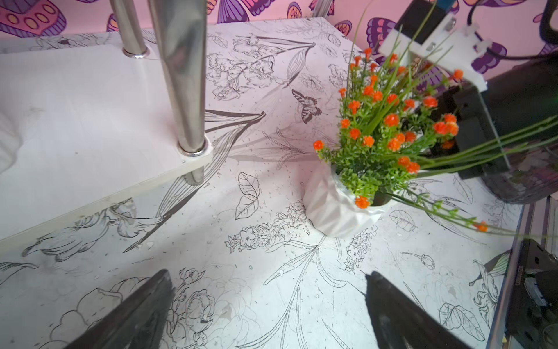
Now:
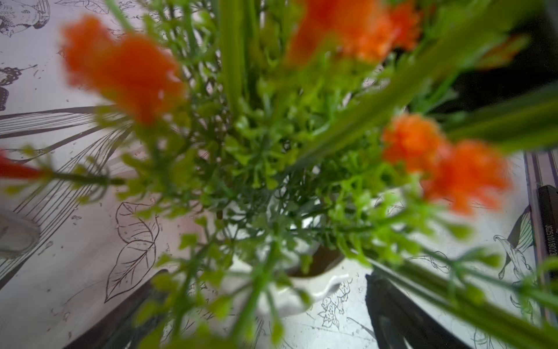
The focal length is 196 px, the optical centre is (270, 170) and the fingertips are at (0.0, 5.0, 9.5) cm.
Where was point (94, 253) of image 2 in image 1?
[228, 194]
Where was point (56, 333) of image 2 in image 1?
[215, 226]
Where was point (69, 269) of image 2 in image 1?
[219, 198]
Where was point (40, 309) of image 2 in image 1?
[207, 213]
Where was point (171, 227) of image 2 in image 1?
[266, 193]
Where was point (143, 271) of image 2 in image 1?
[252, 211]
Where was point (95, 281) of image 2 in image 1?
[230, 208]
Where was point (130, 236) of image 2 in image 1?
[245, 191]
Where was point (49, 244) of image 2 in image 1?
[208, 184]
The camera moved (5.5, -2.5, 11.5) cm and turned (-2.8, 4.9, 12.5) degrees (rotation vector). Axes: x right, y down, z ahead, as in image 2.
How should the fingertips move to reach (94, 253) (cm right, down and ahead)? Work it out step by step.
Match in image 1: (228, 194)
Lens distortion: small
With the camera's turn undone = (228, 194) rotated by (2.8, -4.9, -12.5) degrees = (216, 195)
Parallax in x = 216 - 94 = 122 px
Pixels from centre = 216 - 270 = -54 px
Depth = (focal length × move right - pixels from centre × move ahead) / parallax = (196 × 5.5 - (-54) × 11.5) / 122 = (1078 - (-621)) / 122 = 1699 / 122 = 13.9 cm
Right of the camera ≈ -12.5 cm
Down from the camera ≈ 5.6 cm
Offset = (right, down, depth) - fingertips = (-12.5, 5.6, 13.9) - (0.0, 5.0, 9.5) = (-12.5, 0.6, 4.4) cm
Between the fingers? no
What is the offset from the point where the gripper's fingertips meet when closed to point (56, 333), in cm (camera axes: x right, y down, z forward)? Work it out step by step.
Match in image 1: (215, 226)
Lens distortion: small
With the camera's turn undone = (215, 226) rotated by (2.8, -4.9, -12.5) degrees = (210, 230)
Parallax in x = 210 - 56 = 154 px
Pixels from centre = 210 - 270 = -60 px
Depth = (focal length × move right - pixels from centre × move ahead) / parallax = (196 × 5.5 - (-60) × 11.5) / 154 = (1078 - (-690)) / 154 = 1768 / 154 = 11.5 cm
Right of the camera ≈ -12.5 cm
Down from the camera ≈ 9.0 cm
Offset = (right, down, depth) - fingertips = (-12.5, 9.0, 11.5) - (0.0, 5.0, 9.5) = (-12.5, 4.0, 2.0) cm
Between the fingers? no
